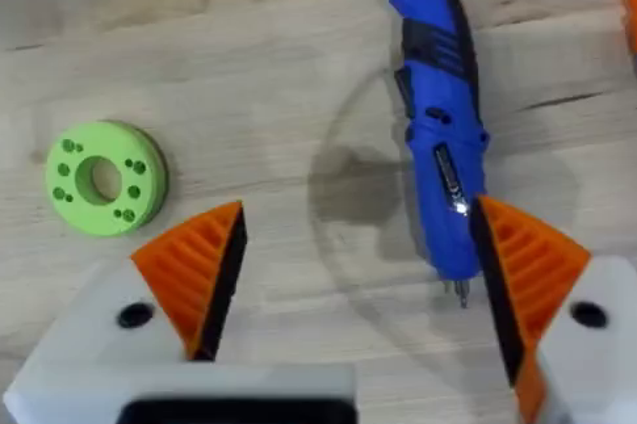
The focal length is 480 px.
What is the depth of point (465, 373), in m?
0.381
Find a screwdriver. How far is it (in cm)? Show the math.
Pixel: (440, 85)
Edges: (409, 147), (488, 135)
Size in the image = sqrt((488 - 409)^2 + (147 - 135)^2) = 80 px
Actual size: about 5.5 cm
Depth = focal length * actual size / size in the image = 480 * 5.5 / 80 = 33.0 cm
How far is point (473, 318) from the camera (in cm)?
37.4
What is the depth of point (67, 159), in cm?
36.5
